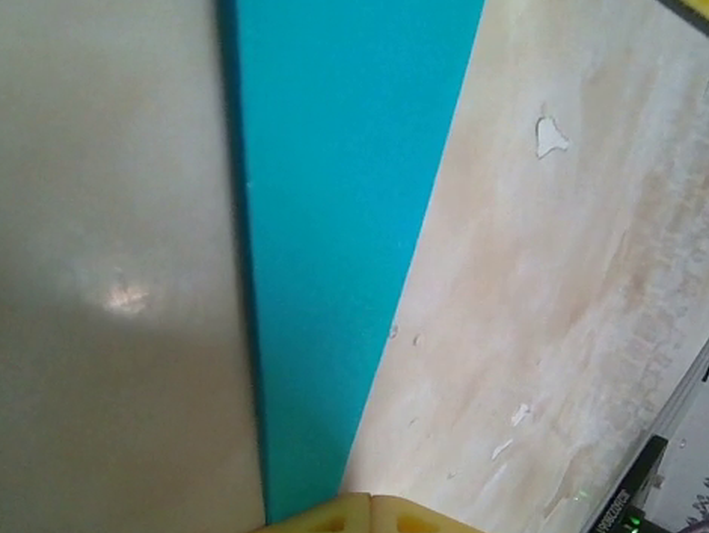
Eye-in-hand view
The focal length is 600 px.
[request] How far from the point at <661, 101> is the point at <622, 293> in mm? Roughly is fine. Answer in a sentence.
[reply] The point at <622, 293> and the point at <661, 101> sit about 62 millimeters from each other.
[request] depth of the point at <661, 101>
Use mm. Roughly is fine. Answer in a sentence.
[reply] The point at <661, 101> sits 152 millimeters from the camera.
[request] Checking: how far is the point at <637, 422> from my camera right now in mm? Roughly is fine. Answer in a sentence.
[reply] In camera coordinates, the point at <637, 422> has a depth of 317 millimeters.
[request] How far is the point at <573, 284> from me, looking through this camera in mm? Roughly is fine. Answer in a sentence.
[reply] The range from the camera to the point at <573, 284> is 146 millimeters.
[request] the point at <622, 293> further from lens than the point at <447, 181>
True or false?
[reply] True.
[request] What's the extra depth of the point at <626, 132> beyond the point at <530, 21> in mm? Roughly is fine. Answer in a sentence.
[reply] Seen from the camera, the point at <626, 132> lies further off than the point at <530, 21> by about 50 millimeters.
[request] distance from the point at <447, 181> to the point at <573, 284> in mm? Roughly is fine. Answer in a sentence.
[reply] The point at <573, 284> lies at a distance from the point at <447, 181> of about 75 millimeters.
